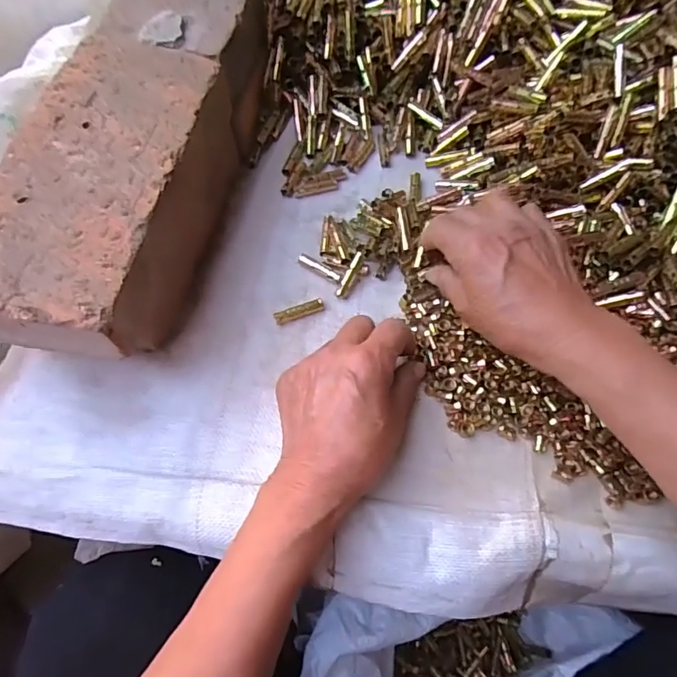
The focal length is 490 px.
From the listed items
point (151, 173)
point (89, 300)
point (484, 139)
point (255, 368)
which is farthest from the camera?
point (484, 139)

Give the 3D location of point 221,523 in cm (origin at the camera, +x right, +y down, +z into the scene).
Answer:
(-7.5, 11.8, 31.2)

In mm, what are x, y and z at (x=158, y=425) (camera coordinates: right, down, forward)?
(-122, 59, 331)

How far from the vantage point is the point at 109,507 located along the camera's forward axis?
0.317 m

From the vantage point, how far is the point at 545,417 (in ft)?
1.089

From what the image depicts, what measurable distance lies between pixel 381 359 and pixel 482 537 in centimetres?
12.9

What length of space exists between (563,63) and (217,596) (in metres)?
0.478

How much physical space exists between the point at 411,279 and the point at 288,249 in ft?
0.356

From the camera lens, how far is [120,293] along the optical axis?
0.911ft

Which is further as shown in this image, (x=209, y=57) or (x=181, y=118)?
(x=209, y=57)

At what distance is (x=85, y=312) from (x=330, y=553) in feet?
0.674

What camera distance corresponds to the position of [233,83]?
403 millimetres

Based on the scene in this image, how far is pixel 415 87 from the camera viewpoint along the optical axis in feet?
1.558

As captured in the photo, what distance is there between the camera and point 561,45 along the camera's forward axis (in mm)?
426

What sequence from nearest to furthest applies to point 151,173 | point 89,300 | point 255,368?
point 89,300 → point 151,173 → point 255,368

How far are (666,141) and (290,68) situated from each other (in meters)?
0.332

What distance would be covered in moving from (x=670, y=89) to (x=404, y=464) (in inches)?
14.16

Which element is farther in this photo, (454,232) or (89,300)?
(454,232)

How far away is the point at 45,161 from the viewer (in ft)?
1.028

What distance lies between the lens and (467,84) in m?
0.451

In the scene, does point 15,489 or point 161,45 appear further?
point 161,45

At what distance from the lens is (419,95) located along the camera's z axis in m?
0.478

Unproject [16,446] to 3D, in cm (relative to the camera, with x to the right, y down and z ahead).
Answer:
(-21.6, 7.2, 32.7)
